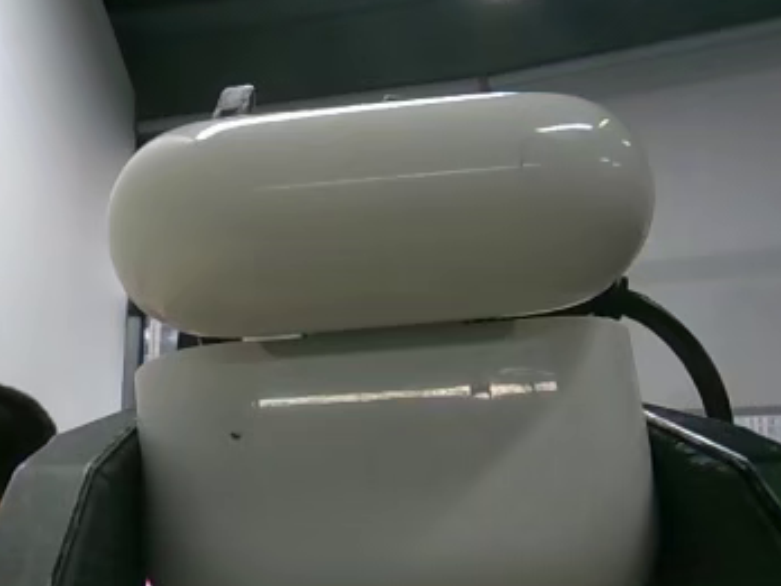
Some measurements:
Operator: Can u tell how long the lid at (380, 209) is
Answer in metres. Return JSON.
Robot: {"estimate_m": 0.051}
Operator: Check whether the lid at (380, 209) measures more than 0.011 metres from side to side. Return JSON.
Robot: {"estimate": true}
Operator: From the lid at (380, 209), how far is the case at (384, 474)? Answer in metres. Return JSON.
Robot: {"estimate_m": 0.025}
